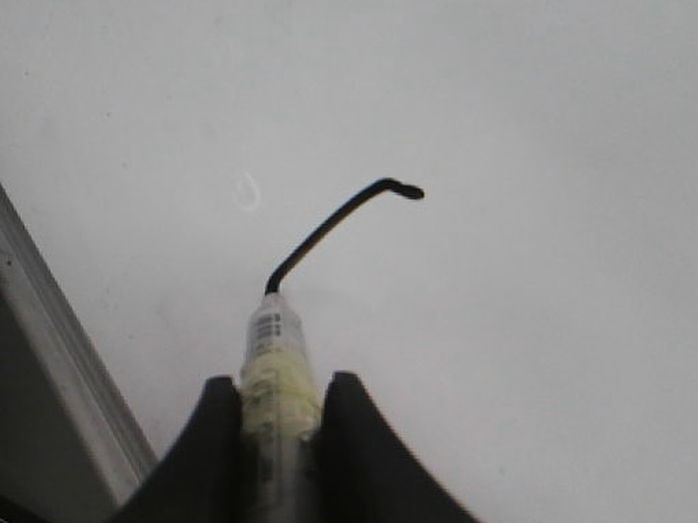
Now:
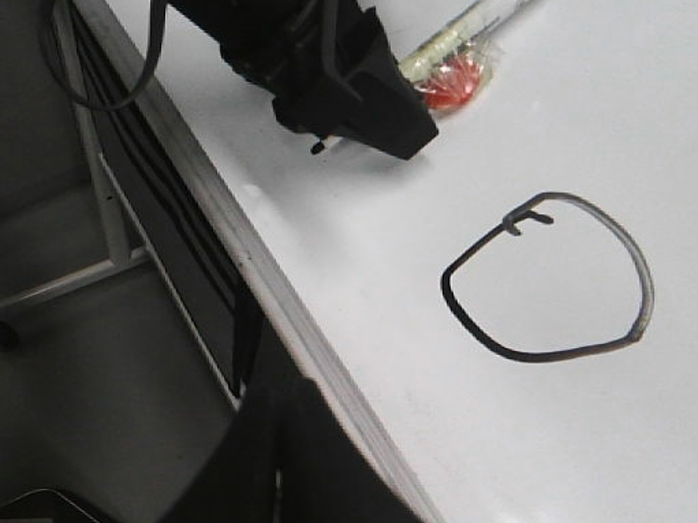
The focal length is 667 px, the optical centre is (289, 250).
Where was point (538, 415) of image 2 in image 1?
hidden
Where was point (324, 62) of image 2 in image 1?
moved
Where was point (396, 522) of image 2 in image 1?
on the gripper
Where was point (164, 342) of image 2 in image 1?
hidden
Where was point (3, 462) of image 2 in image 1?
out of view
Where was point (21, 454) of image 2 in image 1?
out of view
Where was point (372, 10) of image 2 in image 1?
moved
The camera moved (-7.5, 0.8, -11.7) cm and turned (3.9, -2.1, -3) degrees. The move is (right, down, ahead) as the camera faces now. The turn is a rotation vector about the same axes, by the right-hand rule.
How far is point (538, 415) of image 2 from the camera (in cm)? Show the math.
Same point in image 1: hidden, so can't triangulate
Estimated depth ≈ 27.4 cm
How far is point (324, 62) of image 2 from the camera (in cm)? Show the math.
Same point in image 1: it moved, so can't triangulate
Estimated depth ≈ 23.2 cm
